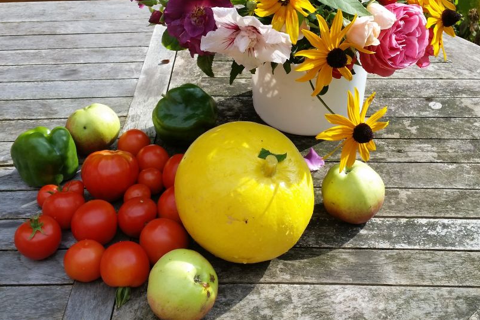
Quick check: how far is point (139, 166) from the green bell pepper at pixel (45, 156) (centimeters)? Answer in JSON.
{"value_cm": 11.7}
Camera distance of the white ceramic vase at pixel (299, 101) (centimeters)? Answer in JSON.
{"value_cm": 105.6}
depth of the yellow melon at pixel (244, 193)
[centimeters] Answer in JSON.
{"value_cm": 86.9}
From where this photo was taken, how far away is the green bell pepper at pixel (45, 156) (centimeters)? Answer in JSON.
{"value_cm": 100.5}
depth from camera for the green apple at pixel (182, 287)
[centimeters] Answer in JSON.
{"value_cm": 84.0}
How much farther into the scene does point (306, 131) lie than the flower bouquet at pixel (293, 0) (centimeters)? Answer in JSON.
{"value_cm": 23.2}
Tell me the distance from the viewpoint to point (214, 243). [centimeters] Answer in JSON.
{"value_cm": 88.5}
